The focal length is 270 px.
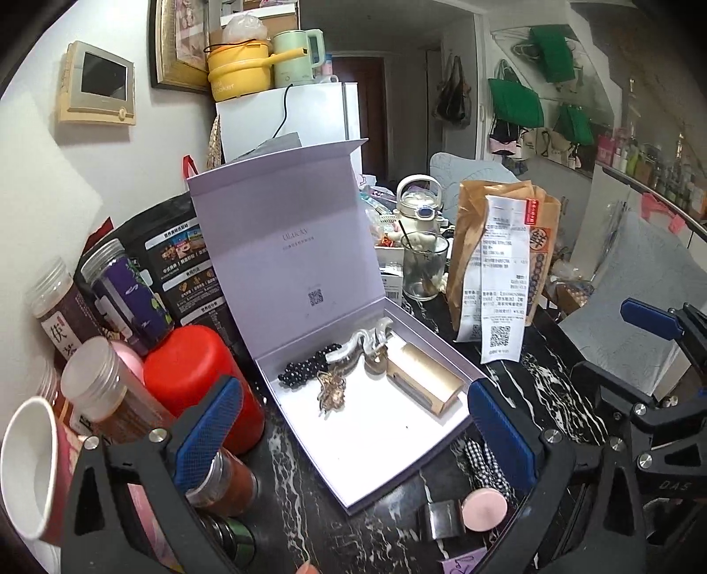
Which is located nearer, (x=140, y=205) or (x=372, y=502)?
(x=372, y=502)

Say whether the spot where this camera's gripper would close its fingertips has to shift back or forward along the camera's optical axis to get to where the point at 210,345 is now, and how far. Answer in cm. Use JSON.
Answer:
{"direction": "forward", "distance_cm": 10.7}

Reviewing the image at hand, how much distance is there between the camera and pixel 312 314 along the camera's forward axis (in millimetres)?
371

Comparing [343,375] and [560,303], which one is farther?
[560,303]

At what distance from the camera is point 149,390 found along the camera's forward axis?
19.3cm

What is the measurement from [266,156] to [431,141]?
3.032m

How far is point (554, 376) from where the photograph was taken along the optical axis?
339 millimetres

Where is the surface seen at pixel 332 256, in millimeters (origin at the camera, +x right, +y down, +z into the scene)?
(-27, -58, 370)

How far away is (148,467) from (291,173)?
13.58 inches

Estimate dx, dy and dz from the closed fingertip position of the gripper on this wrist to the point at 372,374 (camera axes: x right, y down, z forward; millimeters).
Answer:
(29, 74, 250)

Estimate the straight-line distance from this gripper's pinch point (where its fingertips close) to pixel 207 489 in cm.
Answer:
18.7

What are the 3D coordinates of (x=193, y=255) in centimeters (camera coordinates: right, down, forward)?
(-19.1, -5.3, 28.5)

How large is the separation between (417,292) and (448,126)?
2264 millimetres

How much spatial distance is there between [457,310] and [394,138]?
3.613 metres

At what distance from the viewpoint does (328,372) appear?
0.366 m

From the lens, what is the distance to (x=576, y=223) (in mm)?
1518

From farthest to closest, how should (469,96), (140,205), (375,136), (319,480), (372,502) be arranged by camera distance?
(375,136) > (469,96) > (140,205) > (319,480) > (372,502)

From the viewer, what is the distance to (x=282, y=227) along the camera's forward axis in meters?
0.328

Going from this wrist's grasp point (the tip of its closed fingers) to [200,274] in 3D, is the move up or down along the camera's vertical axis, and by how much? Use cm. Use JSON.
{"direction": "up", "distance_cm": 6.5}

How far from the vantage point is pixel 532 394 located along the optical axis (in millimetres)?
324

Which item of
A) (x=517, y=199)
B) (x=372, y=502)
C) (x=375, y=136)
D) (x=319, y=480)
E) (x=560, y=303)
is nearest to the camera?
(x=372, y=502)

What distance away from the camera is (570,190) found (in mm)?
1501

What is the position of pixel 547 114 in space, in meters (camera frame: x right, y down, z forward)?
(1.643, -1.555, 1.429)

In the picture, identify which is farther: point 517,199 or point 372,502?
point 517,199

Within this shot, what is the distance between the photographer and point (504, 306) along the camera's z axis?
14.23 inches

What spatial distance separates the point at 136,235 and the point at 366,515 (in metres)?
0.409

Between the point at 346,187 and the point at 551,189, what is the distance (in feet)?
7.441
